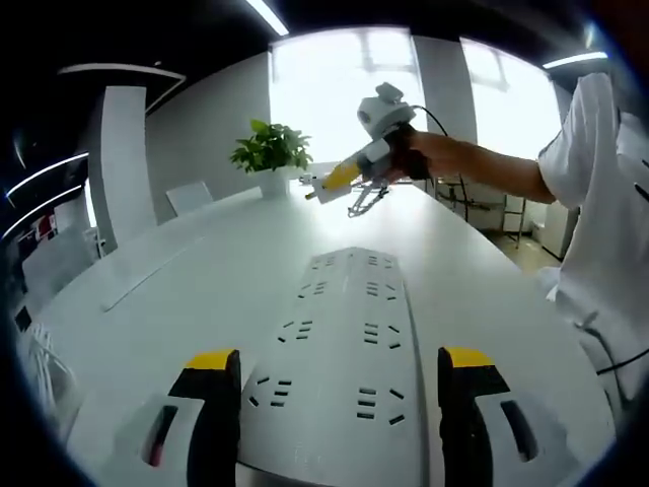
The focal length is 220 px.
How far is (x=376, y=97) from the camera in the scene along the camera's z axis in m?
0.254

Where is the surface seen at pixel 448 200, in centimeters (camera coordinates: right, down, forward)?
(115.8, -53.3, 191.8)

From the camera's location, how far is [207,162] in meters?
2.266

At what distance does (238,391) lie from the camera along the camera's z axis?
0.076 m

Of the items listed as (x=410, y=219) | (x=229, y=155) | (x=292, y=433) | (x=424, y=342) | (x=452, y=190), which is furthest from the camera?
(x=229, y=155)

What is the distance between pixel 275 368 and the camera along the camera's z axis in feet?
0.327

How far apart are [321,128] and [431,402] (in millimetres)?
2453

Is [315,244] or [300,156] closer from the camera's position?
[315,244]

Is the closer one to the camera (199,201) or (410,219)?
(410,219)

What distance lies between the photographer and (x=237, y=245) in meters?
0.374

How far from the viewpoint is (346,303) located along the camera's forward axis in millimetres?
148

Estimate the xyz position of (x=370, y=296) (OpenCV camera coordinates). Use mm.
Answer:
(26, 32, 154)

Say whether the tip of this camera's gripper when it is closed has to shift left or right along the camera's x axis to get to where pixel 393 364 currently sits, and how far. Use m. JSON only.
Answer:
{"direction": "right", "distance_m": 0.034}

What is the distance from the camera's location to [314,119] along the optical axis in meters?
2.028

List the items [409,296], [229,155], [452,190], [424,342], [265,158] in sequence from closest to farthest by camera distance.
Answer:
1. [424,342]
2. [409,296]
3. [265,158]
4. [452,190]
5. [229,155]

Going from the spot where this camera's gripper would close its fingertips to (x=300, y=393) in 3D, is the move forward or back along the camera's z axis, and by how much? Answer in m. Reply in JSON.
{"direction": "back", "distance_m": 0.039}

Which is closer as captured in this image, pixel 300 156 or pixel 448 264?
pixel 448 264

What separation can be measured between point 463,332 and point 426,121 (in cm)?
241.7

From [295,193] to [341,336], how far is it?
0.871m

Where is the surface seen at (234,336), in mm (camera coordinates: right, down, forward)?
(-86, 72, 161)

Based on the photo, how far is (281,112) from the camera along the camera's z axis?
79.40 inches

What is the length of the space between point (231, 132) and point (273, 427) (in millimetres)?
2822

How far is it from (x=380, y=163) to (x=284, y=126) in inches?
31.09

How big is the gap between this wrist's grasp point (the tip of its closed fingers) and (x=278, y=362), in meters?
0.036

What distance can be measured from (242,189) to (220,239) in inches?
88.88

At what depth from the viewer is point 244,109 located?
1963 millimetres

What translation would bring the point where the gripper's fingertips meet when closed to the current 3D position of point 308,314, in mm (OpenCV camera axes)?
(-15, -8, 20)
